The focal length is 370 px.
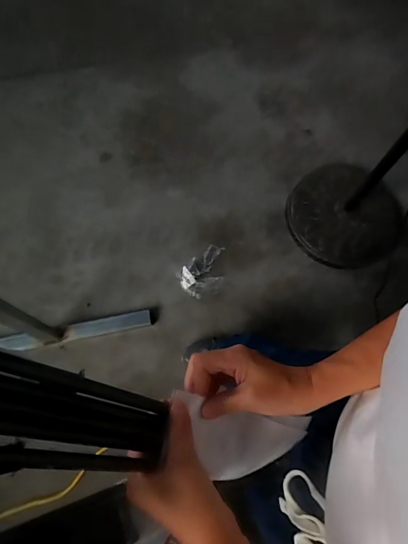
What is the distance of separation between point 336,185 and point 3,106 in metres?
1.30

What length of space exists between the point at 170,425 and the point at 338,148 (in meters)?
1.57

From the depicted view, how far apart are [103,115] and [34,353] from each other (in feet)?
3.34

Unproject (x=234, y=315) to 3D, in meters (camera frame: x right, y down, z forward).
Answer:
(0.104, 0.148, 1.263)

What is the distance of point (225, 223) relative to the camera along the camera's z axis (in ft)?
4.47

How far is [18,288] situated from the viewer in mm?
1239

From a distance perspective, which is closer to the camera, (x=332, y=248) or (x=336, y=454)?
(x=336, y=454)

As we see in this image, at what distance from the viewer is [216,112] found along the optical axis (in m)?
1.53

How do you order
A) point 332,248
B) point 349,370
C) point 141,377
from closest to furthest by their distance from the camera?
point 349,370
point 141,377
point 332,248

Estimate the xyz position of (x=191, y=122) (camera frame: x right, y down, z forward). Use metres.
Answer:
(-0.051, -0.599, 1.473)

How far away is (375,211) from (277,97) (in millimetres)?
658

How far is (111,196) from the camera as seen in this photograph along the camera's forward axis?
1.42m

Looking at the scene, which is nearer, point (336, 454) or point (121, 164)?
point (336, 454)

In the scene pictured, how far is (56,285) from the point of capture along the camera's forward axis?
4.190 ft

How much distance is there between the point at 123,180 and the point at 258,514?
1.18 metres

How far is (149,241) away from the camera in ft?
4.33

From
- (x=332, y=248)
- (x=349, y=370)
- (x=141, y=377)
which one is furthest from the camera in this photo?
(x=332, y=248)

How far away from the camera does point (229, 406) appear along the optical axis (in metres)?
0.33

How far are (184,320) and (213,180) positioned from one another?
552mm

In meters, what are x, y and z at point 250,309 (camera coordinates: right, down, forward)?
(0.162, 0.131, 1.272)

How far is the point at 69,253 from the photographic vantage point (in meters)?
1.28

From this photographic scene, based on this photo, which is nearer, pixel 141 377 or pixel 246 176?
pixel 141 377

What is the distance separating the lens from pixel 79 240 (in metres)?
1.37
